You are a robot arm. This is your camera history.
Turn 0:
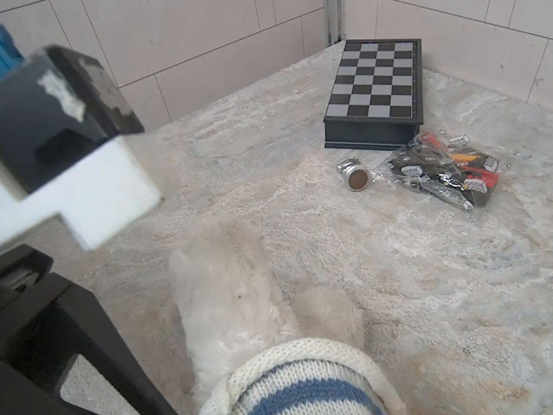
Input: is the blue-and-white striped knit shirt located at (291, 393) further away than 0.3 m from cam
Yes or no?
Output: No
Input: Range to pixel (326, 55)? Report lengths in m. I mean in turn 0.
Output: From where the picture was taken, pixel (326, 55) is about 0.734 m away.
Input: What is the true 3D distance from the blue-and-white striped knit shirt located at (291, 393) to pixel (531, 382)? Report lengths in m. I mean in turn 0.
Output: Between the blue-and-white striped knit shirt located at (291, 393) and pixel (531, 382), the distance is 0.228 m.
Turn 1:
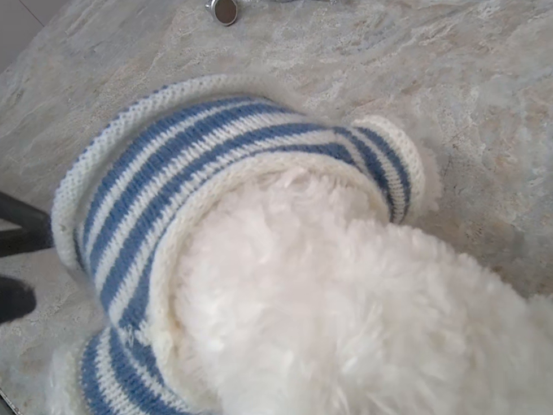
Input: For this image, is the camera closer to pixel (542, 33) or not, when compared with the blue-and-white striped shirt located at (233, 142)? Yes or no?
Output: No
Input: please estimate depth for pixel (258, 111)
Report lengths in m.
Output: From the viewpoint of this photo, pixel (258, 111) is 0.149 m away.
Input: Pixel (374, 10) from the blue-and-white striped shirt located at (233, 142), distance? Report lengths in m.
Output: The distance separating pixel (374, 10) and the blue-and-white striped shirt located at (233, 142) is roughly 0.318 m.
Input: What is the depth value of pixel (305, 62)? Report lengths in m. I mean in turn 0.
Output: Along the camera's viewing axis, pixel (305, 62) is 0.719 m out.
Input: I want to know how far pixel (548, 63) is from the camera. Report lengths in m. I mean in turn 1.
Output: From the lens, pixel (548, 63) is about 0.292 m away.
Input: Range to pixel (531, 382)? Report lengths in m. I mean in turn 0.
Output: Relative to the camera, pixel (531, 382) sits at a depth of 0.265 m.
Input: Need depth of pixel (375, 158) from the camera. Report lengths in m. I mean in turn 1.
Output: Pixel (375, 158) appears at a camera distance of 0.162 m.
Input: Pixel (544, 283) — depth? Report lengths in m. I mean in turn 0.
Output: The z-distance from the camera to pixel (544, 283) is 0.324 m.
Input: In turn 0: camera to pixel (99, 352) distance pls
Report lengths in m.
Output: The camera is separated from pixel (99, 352) by 0.154 m.
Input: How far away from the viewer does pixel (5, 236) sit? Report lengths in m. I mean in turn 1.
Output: The distance from the camera to pixel (5, 236) is 0.189 m.
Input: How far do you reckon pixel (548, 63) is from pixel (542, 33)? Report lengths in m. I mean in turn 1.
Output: Measured in 3D, the distance from pixel (548, 63) to pixel (542, 33) is 0.031 m.
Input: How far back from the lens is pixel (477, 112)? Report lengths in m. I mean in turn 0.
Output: The range from the camera to pixel (477, 112) is 0.534 m.
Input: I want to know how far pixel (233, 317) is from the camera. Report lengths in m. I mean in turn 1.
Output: Along the camera's viewing axis, pixel (233, 317) is 0.096 m out.
